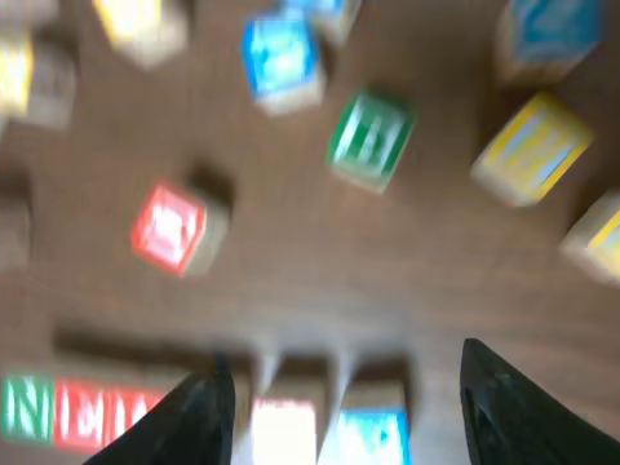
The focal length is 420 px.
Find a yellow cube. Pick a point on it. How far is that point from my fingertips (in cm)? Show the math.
Where the fingertips would meet: pixel (334, 384), depth ≈ 9.5 cm
Yellow cube: pixel (544, 137), depth ≈ 17.4 cm
Ahead = object depth - fingertip depth = 17.4 - 9.5 = 7.9 cm
Right of the fingertips ≈ 8.7 cm
Down from the fingertips ≈ -7.3 cm
Distance = √(ahead² + right² + down²) = √(7.9² + 8.7² + (-7.3)²) = 13.8 cm
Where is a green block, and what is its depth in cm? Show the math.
Pixel: (372, 133)
Edge pixels: (338, 126), (401, 154)
Size in pixels = √((401 - 338)² + (154 - 126)²) = 69 px
True size ≈ 3.0 cm
Depth = focal length · true size / size in pixels = 420 · 3.0 / 69 = 18.3 cm
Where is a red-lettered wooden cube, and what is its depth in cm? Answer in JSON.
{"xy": [83, 399], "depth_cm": 20.3}
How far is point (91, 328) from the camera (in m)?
0.236
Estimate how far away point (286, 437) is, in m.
0.190
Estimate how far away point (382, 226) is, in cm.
21.3
